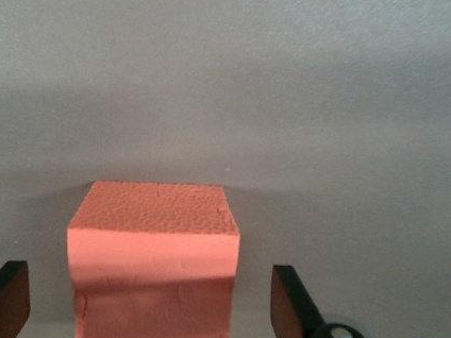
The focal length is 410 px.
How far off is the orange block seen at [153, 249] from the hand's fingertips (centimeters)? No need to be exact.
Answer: 4
